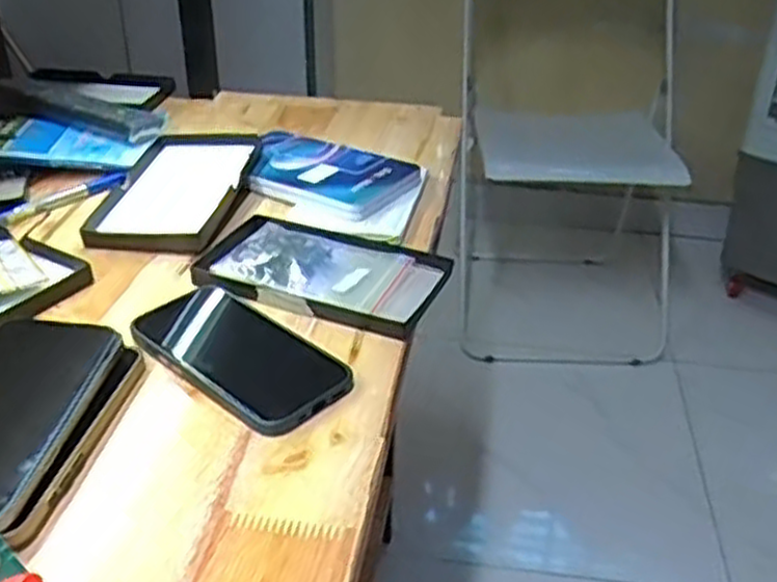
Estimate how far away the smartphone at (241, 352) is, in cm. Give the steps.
Opposite edges: (154, 308), (322, 410)
Actual size parallel to the image plane ≈ 12.8 cm
Apparent size = √((322 − 154)² + (410 − 308)²) = 197 px
Focal length ≈ 820 px
Depth = focal length × actual size ÷ apparent size = 820 × 12.8 ÷ 197 = 53.3 cm
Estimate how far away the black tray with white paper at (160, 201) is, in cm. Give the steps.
Opposite edges: (84, 244), (259, 139)
Actual size parallel to the image plane ≈ 18.4 cm
Apparent size = √((259 − 84)² + (244 − 139)²) = 204 px
Depth = focal length × actual size ÷ apparent size = 820 × 18.4 ÷ 204 = 74.0 cm
